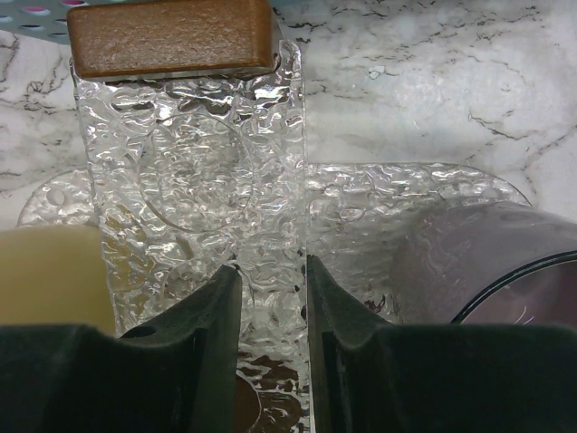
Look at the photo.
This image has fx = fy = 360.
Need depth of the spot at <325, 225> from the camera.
Approximately 18.8 centimeters
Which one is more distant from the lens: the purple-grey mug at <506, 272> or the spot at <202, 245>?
The spot at <202, 245>
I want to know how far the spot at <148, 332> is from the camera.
Approximately 7.3 centimeters
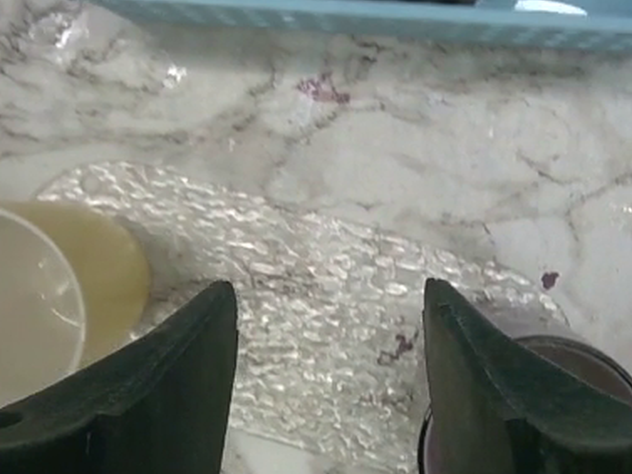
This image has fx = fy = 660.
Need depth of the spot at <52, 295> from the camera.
Approximately 34.5 centimeters
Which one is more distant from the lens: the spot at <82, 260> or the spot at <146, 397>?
The spot at <82, 260>
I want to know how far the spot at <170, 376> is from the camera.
Approximately 9.7 centimeters
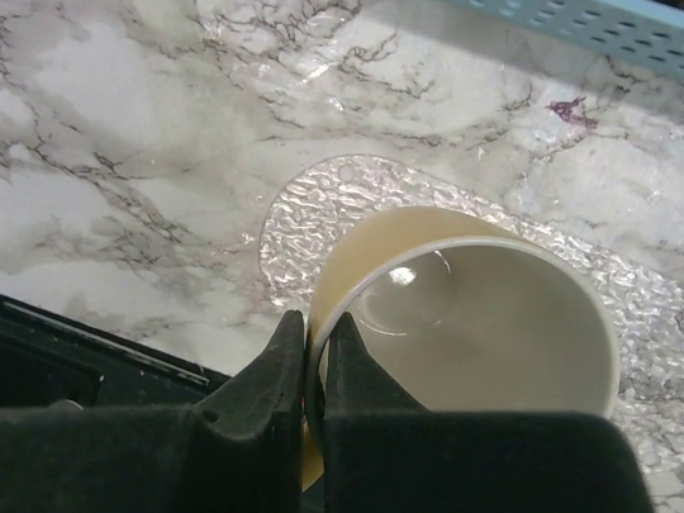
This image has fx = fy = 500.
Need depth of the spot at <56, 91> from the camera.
Approximately 28.4 centimeters
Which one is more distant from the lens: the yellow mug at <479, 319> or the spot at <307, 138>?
The spot at <307, 138>
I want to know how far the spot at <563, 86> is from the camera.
Approximately 26.1 centimeters
